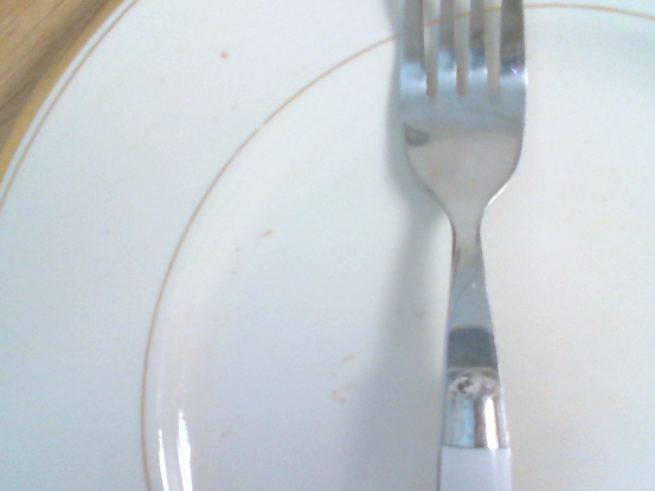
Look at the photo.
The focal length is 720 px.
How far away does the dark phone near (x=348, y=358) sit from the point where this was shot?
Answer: I can't find the dark phone in this picture.
